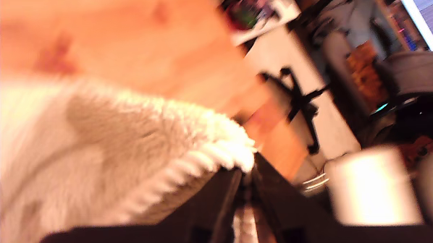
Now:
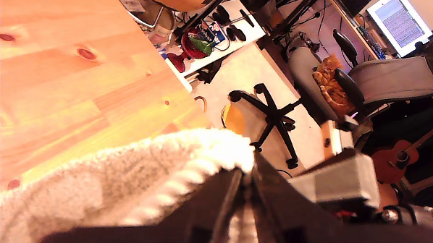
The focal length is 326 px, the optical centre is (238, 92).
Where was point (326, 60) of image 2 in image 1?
[360, 47]
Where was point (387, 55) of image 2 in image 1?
[418, 47]
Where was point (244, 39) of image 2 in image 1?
[280, 18]
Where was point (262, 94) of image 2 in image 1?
[288, 78]
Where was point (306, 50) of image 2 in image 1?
[338, 36]
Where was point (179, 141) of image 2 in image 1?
moved
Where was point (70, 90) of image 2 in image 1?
[148, 48]
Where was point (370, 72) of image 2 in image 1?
[404, 63]
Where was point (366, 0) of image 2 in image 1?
out of view
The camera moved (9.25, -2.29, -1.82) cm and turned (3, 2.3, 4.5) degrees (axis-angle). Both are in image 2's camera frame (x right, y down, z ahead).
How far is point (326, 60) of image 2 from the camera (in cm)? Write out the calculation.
In image 1: (360, 47)
Lens distortion: small
Corrected for the turn = (360, 47) rotated by (-3, -2.3, -4.5) degrees = (341, 56)
Parallax in x = 341 - 326 = 15 px
Pixels from centre = 341 - 238 = 103 px
Depth = (focal length * move right - pixels from centre * move ahead) / parallax = (326 * 9.25 - 103 * (-1.82)) / 15 = (3015.5 - (-187.46)) / 15 = 3202.96 / 15 = 213.5 cm
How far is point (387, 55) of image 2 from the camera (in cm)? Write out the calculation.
In image 1: (418, 47)
Lens distortion: small
Corrected for the turn = (418, 47) rotated by (-3, -2.3, -4.5) degrees = (397, 52)
Parallax in x = 397 - 387 = 10 px
Pixels from centre = 397 - 238 = 159 px
Depth = (focal length * move right - pixels from centre * move ahead) / parallax = (326 * 9.25 - 159 * (-1.82)) / 10 = (3015.5 - (-289.38)) / 10 = 3304.88 / 10 = 330.5 cm
